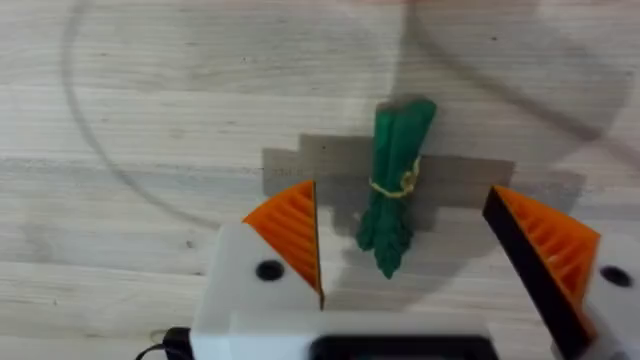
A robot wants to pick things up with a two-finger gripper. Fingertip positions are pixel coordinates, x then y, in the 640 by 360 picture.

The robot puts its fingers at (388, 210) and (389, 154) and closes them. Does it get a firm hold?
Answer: No

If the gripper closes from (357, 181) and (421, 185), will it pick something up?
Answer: Yes

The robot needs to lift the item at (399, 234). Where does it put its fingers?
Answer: [[349, 179], [427, 188]]

